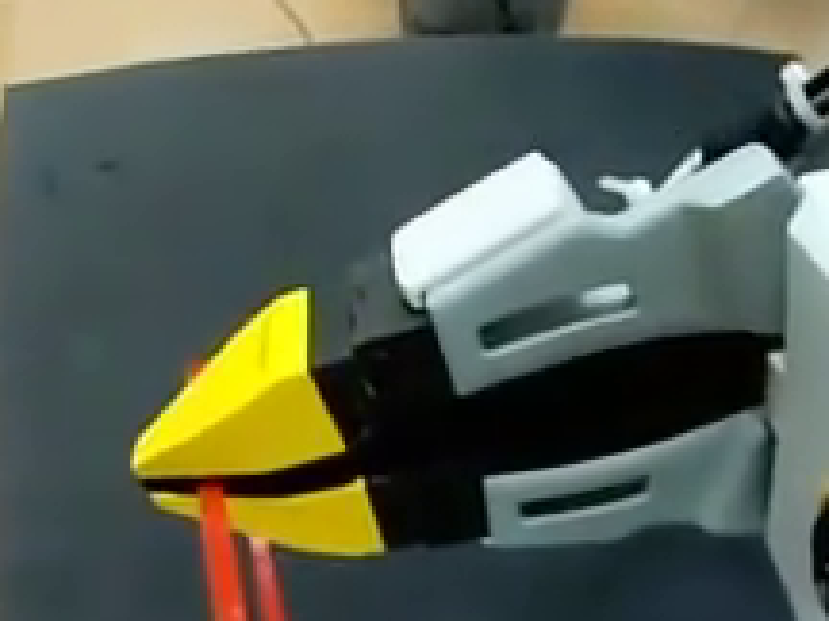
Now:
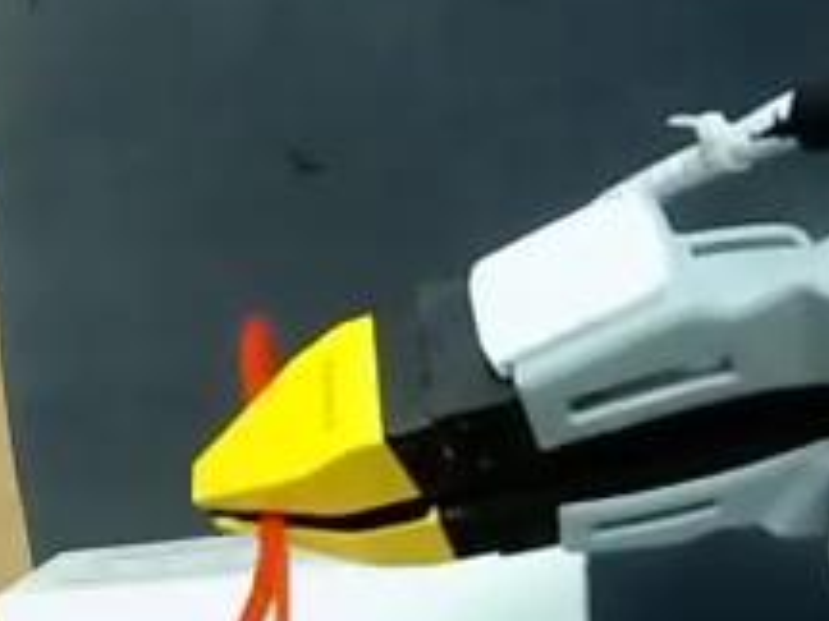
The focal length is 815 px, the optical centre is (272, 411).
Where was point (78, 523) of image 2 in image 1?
out of view
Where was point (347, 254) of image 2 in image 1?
hidden
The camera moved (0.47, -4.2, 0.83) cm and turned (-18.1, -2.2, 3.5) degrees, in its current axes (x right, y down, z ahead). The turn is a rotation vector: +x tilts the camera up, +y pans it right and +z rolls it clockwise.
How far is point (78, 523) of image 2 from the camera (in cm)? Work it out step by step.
Same point in image 1: out of view, so can't triangulate
Estimated depth: about 47.6 cm
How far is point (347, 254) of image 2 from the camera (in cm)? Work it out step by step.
Same point in image 1: hidden, so can't triangulate
Estimated depth: about 45.9 cm
